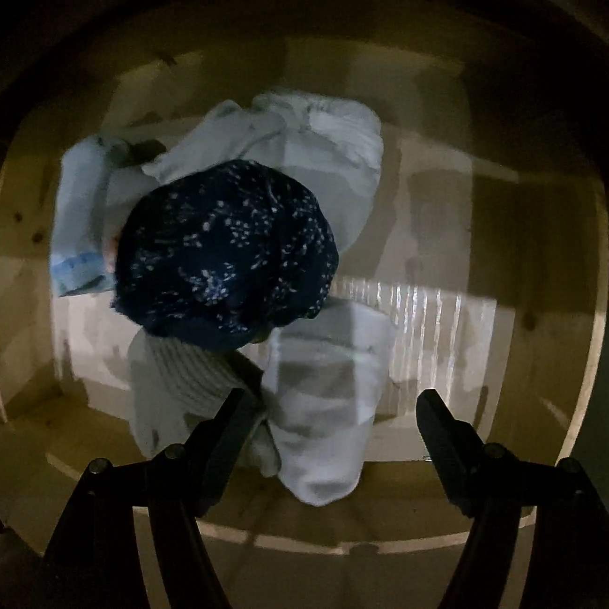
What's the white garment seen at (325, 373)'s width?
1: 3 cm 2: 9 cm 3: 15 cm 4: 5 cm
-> 4
